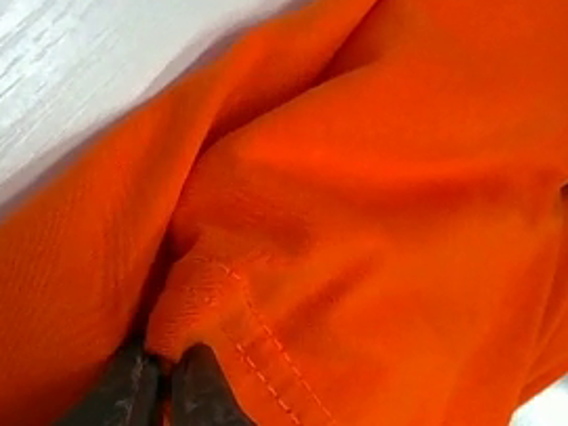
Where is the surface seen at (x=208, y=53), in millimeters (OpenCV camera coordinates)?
(-15, -30, 158)

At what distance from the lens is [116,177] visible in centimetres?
13.5

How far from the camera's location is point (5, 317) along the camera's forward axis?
12.3cm

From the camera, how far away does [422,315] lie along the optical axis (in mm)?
186

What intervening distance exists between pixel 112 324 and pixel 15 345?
17 mm

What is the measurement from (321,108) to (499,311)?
89 millimetres

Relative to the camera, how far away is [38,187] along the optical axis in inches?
5.20

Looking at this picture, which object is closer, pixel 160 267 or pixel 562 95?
pixel 160 267

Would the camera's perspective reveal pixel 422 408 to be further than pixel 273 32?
Yes

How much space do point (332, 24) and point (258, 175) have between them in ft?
0.133

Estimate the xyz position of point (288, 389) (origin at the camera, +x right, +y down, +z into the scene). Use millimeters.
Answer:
(1, 34, 156)

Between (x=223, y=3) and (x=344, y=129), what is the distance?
3.4cm

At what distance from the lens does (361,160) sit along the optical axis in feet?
0.558

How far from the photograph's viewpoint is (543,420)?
35.3cm

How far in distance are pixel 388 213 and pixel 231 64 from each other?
0.164 feet

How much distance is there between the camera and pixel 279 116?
0.513 ft

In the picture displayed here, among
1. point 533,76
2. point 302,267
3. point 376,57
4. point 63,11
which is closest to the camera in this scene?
point 63,11

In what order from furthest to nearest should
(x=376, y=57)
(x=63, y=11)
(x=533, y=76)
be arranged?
(x=533, y=76), (x=376, y=57), (x=63, y=11)

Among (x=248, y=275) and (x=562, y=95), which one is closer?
(x=248, y=275)

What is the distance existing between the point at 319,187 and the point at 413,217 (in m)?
0.031

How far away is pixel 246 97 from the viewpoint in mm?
158

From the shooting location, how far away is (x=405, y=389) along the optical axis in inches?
7.07

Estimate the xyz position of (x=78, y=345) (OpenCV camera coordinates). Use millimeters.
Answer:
(-34, 22, 131)
